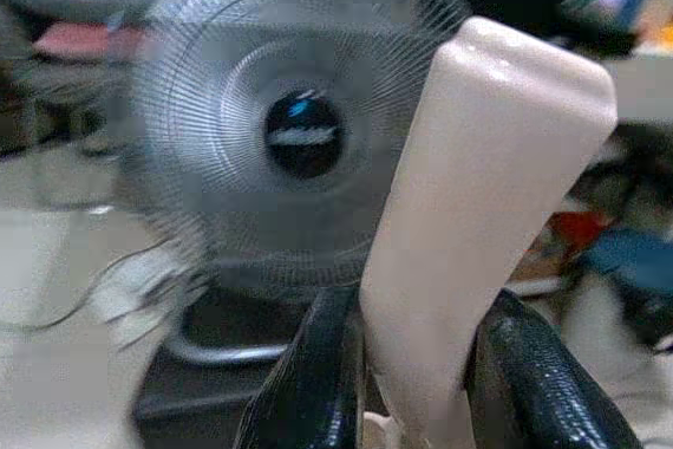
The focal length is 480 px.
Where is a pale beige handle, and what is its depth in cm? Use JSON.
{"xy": [485, 186], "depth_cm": 6.6}
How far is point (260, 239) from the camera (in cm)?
61.9
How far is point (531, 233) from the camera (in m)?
0.068
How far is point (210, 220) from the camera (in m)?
0.602
